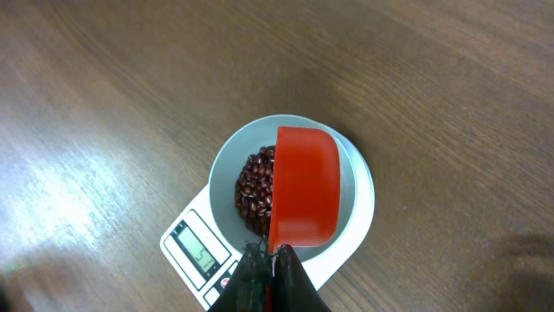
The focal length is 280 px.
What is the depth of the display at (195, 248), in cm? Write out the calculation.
Real span ≈ 4.9 cm
Endpoints: (182, 232), (210, 267)
Apparent span = √((210 - 182)² + (267 - 232)²) = 45 px
Distance from the camera = focal length × real span / apparent span = 280 × 4.9 / 45 = 30.5 cm
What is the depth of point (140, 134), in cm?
37.1
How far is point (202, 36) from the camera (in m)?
0.38
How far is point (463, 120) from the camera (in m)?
0.28
